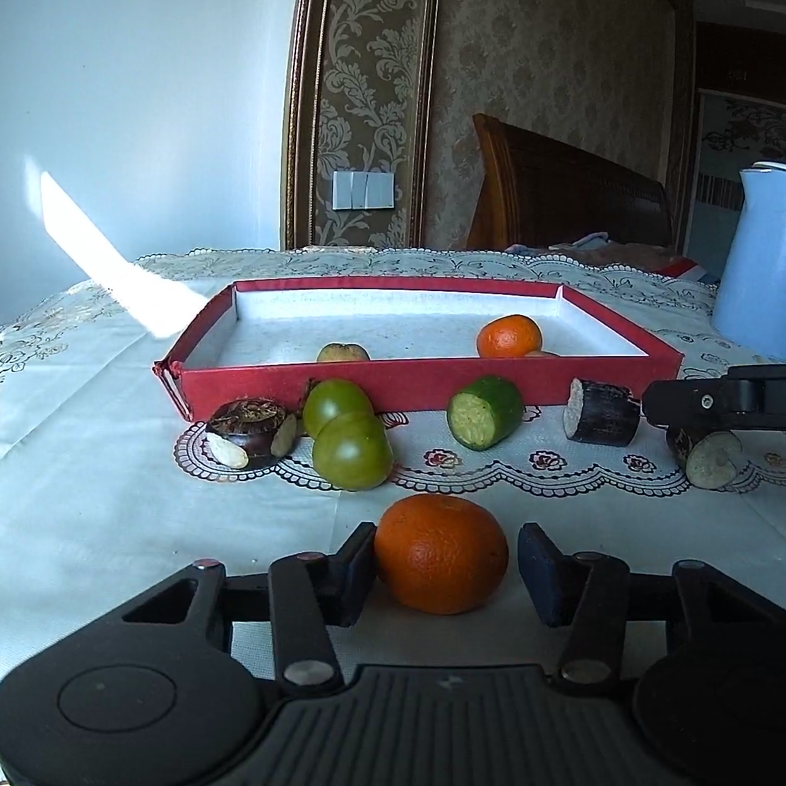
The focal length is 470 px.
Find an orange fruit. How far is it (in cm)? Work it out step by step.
Pixel: (441, 551)
Opposite edges: (374, 544), (507, 565)
Apparent span = √((507 − 374)² + (565 − 544)²) = 135 px
Real span ≈ 3.9 cm
Distance from the camera = focal length × real span / apparent span = 470 × 3.9 / 135 = 13.6 cm
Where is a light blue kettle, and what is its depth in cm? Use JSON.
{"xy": [774, 295], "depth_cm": 43.2}
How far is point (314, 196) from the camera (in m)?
0.899
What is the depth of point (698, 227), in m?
3.128
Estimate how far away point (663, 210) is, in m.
2.386
